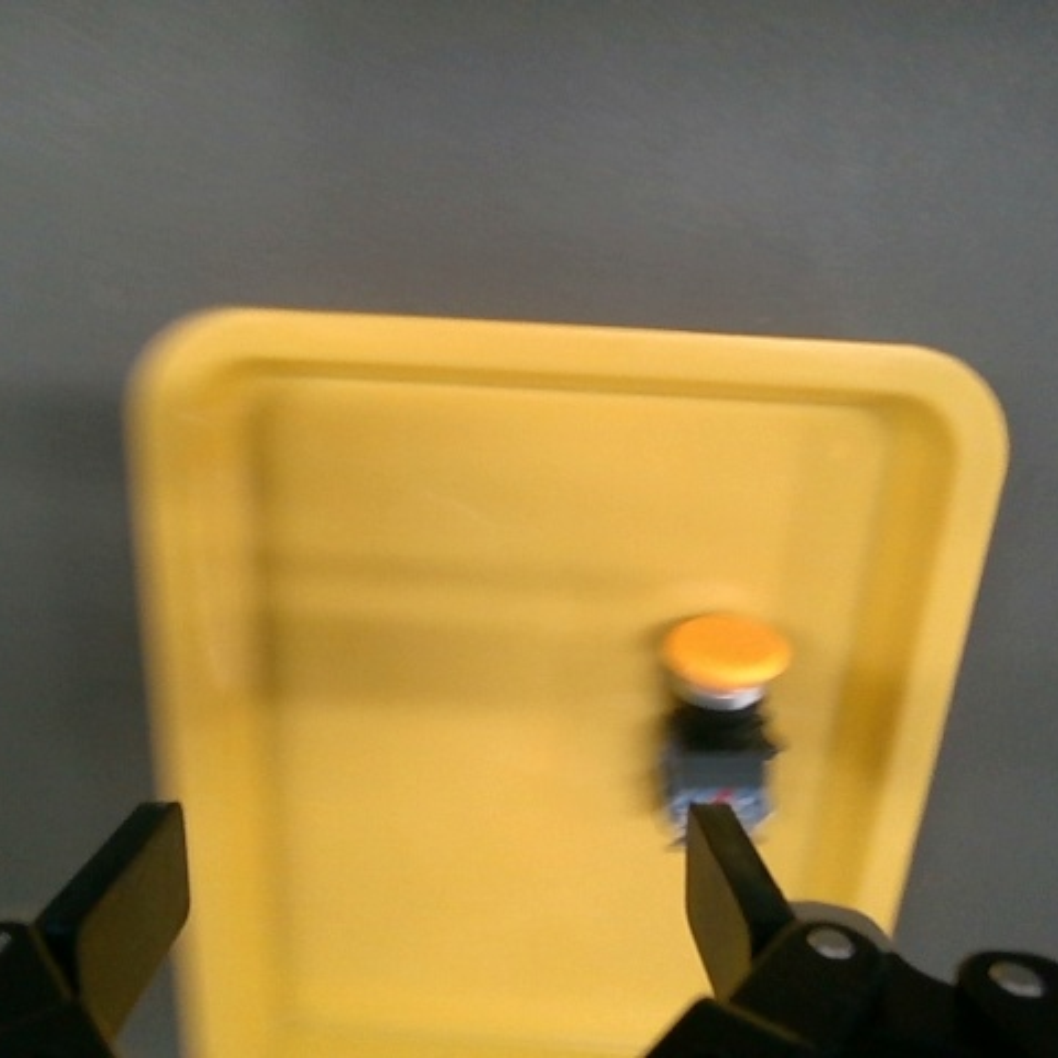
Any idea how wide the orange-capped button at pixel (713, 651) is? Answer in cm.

~4.2 cm

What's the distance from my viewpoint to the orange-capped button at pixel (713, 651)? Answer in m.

~0.286 m

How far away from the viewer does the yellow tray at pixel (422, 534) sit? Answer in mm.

~302 mm

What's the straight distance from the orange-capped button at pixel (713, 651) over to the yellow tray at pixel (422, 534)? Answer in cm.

~10.7 cm

